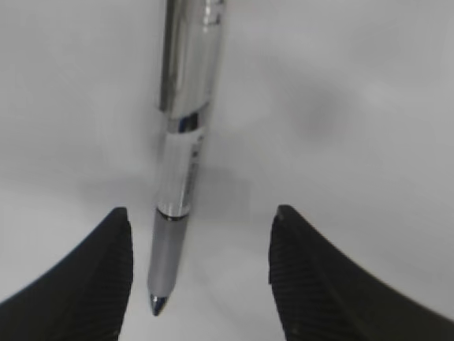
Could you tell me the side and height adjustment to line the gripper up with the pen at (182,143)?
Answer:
0.2 inches to the left and 0.8 inches up in the gripper's own frame.
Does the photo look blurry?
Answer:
Yes, the photo looks blurry.
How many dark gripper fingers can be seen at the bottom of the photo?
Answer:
Two fingers
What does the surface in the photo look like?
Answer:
It is a plain, pale grey or whitish surface.
